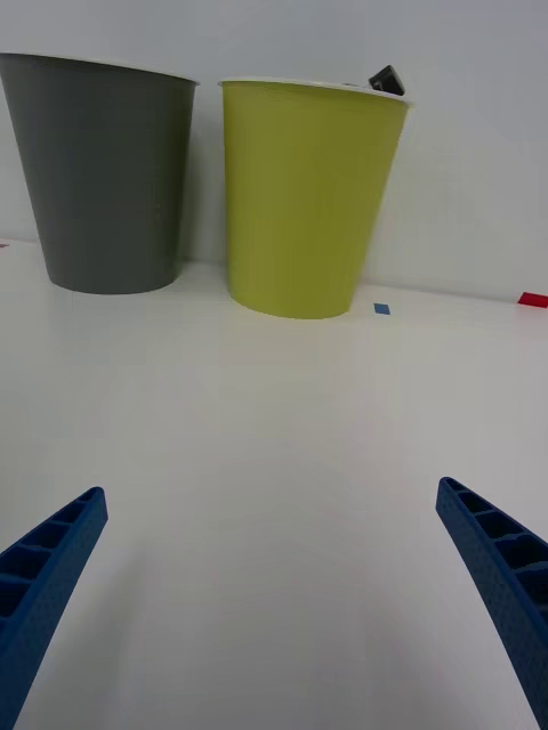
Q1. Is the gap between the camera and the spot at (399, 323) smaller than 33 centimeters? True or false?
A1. false

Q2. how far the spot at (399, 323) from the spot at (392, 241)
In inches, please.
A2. I get 6.5 inches.

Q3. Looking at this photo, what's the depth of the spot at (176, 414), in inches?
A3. Its depth is about 12.7 inches.

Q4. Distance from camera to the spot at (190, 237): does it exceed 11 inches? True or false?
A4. true

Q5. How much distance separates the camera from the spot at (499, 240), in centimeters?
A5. Somewhere near 62.5 centimeters.

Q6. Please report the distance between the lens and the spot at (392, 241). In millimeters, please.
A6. It's roughly 640 millimeters from the lens.

